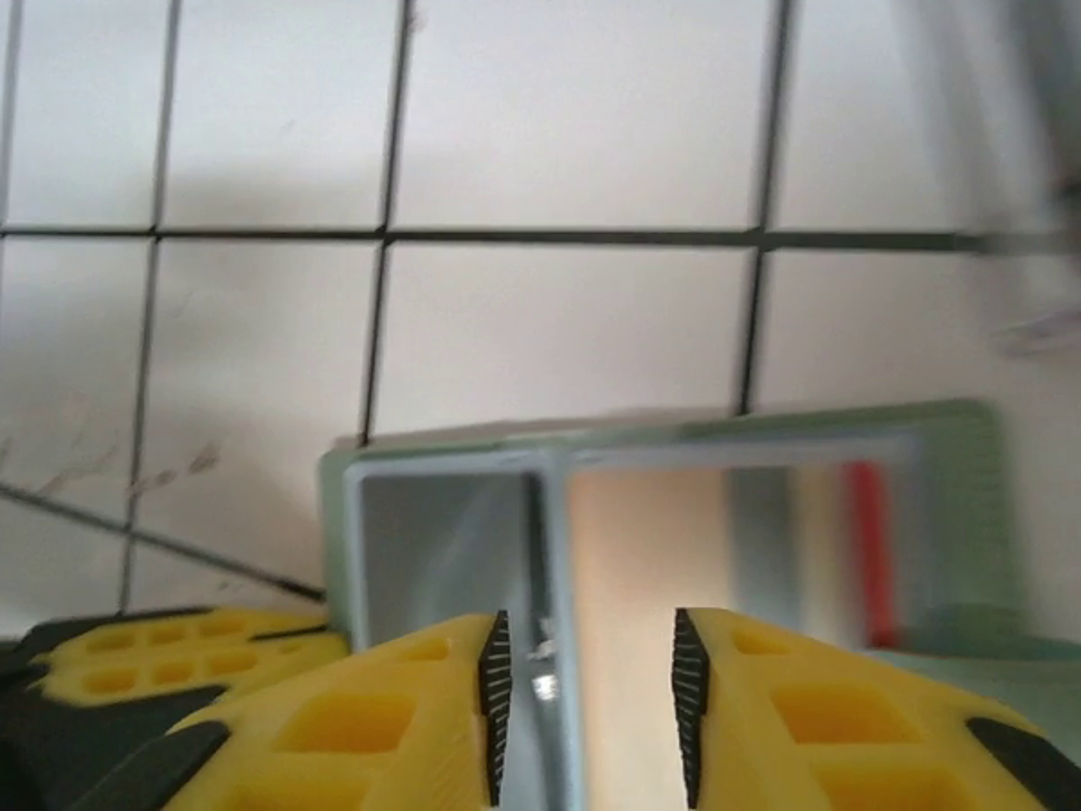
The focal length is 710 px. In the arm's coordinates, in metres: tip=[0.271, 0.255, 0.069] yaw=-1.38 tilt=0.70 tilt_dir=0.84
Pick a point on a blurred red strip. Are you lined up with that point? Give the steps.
Blurred red strip: pixel (869, 550)
Going straight down, the gripper lands at: (722, 571)
Offset right in the image: about 0.029 m
Offset up in the image: about 0.006 m
Image right, in the arm's axes = (cos(yaw), sin(yaw)) = (cos(-1.38), sin(-1.38)) = (0.190, -0.982)
Image up, in the arm's axes = (-sin(yaw), cos(yaw)) = (0.982, 0.190)
Move = offset right * image right + offset up * image up = 0.029 * (0.190, -0.982) + 0.006 * (0.982, 0.190) = (0.011, -0.027) m
New position = tip + move = (0.271, 0.255) + (0.011, -0.027) = (0.282, 0.228) m
Distance to move = sqrt(0.011^2 + (-0.027)^2) = 0.029 m
Lined up (within 0.02 m)? 0.029 >= 0.02, so no
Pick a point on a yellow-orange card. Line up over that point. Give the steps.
Yellow-orange card: pixel (649, 541)
Going straight down, the gripper lands at: (722, 571)
Offset right in the image: about -0.015 m
Offset up in the image: about 0.005 m
Image right, in the arm's axes = (cos(yaw), sin(yaw)) = (cos(-1.38), sin(-1.38)) = (0.190, -0.982)
Image up, in the arm's axes = (-sin(yaw), cos(yaw)) = (0.982, 0.190)
Move = offset right * image right + offset up * image up = -0.015 * (0.190, -0.982) + 0.005 * (0.982, 0.190) = (0.002, 0.016) m
New position = tip + move = (0.271, 0.255) + (0.002, 0.016) = (0.273, 0.271) m
Distance to move = sqrt(0.002^2 + 0.016^2) = 0.016 m
Lined up already (within 0.02 m)? 0.016 < 0.02, so yes
